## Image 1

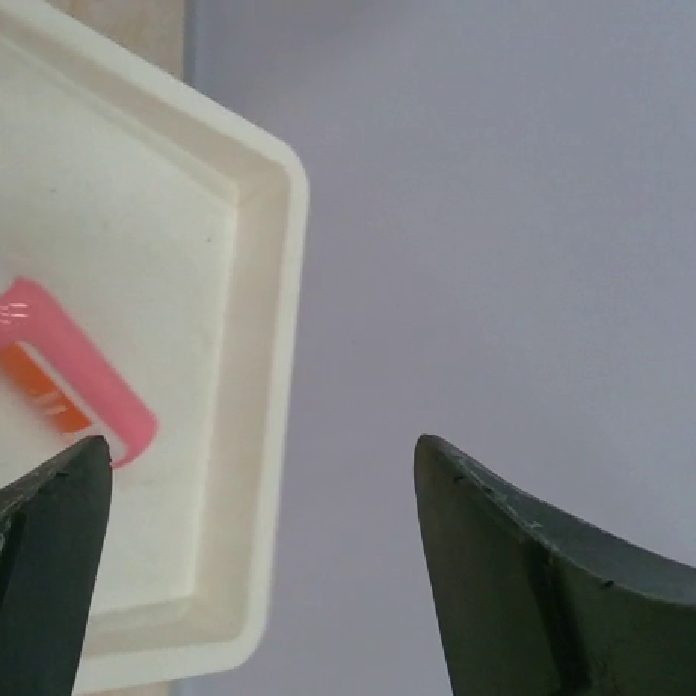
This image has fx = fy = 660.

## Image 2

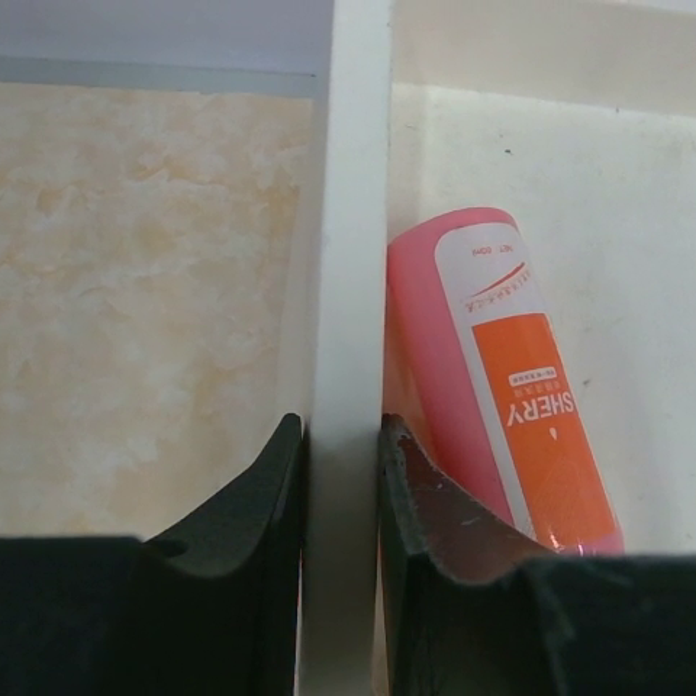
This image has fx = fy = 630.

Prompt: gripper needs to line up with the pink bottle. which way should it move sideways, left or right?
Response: Right.

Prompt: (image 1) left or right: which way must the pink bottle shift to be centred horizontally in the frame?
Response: Right.

